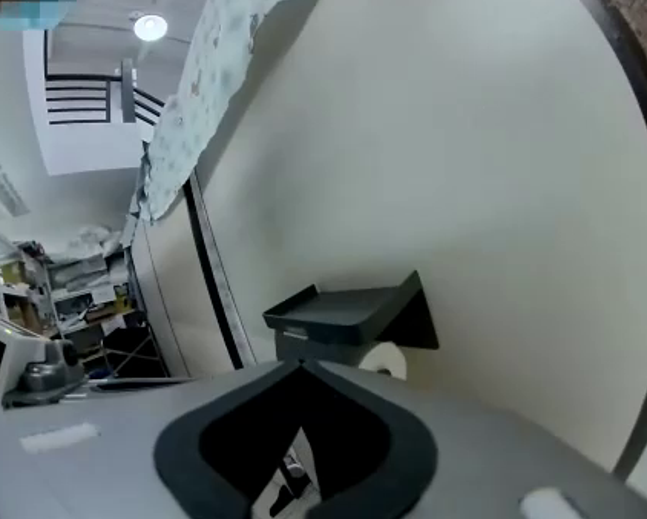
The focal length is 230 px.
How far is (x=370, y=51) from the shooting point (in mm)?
188

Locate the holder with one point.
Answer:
[348, 309]

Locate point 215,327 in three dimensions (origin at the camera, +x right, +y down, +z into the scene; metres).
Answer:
(-0.378, 0.246, 0.755)

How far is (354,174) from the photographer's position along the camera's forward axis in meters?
0.26

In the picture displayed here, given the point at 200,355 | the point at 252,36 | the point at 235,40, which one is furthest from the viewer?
the point at 200,355

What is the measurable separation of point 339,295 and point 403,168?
0.17m

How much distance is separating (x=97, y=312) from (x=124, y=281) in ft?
1.73

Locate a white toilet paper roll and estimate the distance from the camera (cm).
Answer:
(390,360), 22.6 cm

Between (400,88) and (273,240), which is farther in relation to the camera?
(273,240)

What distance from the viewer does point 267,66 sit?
0.984ft

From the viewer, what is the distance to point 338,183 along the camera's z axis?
0.28 m

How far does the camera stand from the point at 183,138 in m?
0.61

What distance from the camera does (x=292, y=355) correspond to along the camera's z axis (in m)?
0.26

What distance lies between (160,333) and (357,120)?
2.10 m

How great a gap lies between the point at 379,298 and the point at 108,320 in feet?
11.05

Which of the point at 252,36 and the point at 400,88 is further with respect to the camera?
the point at 252,36

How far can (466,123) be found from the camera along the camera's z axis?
15.9 centimetres

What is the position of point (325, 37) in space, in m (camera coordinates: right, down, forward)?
(0.008, -0.270, 0.214)

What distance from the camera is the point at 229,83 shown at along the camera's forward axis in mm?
344
